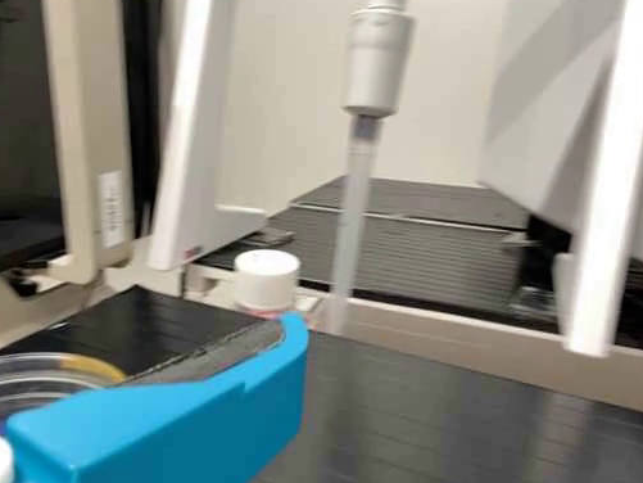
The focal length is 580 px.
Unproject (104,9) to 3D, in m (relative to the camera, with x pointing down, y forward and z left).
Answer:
(-0.171, 0.425, 0.160)

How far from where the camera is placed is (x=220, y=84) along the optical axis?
51.0 centimetres

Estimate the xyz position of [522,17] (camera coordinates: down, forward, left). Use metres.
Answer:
(-0.224, 0.595, -0.201)

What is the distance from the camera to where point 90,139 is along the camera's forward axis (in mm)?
427

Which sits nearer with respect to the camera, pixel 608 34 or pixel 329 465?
pixel 329 465

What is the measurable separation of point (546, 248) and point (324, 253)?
23.1cm

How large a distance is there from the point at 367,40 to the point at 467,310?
0.645ft

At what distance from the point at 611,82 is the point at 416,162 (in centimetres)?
112.8

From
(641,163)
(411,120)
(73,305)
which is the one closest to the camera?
(641,163)

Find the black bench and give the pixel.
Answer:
(465,455)

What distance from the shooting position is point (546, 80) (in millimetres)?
510

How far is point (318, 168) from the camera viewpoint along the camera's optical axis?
157.9 cm

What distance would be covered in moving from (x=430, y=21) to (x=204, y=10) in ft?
3.281

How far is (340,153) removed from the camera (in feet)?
5.056

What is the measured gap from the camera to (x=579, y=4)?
1.491 ft

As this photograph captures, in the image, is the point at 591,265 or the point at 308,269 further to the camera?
the point at 308,269

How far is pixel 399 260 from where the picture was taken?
0.543 metres

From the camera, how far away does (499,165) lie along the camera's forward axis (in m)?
0.614
